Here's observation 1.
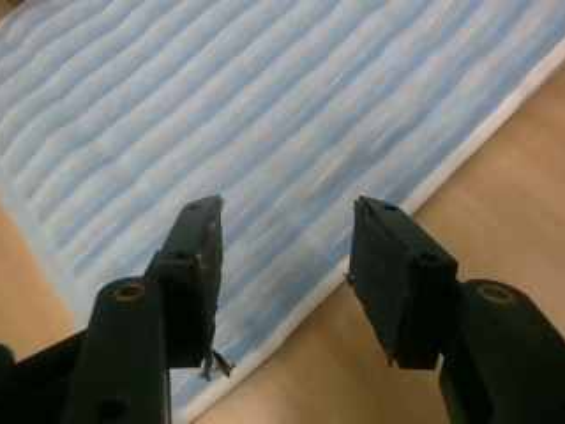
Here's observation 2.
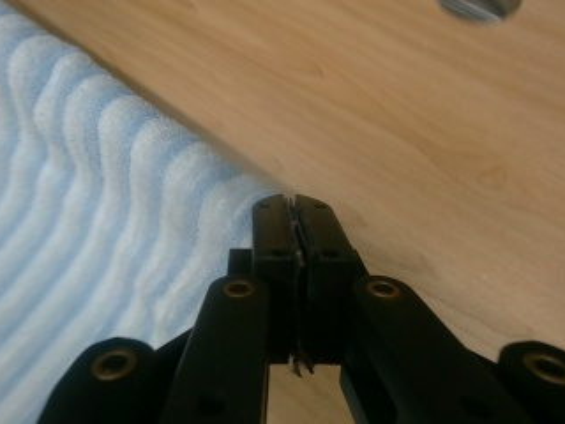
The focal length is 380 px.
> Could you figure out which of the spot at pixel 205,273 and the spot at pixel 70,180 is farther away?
the spot at pixel 70,180
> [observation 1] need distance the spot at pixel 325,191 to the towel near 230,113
about 0.063 m
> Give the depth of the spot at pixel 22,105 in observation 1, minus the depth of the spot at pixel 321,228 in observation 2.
0.114 m
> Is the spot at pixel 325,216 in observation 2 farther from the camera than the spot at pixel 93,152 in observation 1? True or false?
false
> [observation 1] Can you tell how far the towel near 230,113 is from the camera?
about 0.190 m
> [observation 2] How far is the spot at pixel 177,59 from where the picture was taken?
about 0.227 m
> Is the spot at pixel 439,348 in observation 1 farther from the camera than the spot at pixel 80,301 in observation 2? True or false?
false
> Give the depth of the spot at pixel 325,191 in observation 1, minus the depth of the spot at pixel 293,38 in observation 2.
-0.062 m
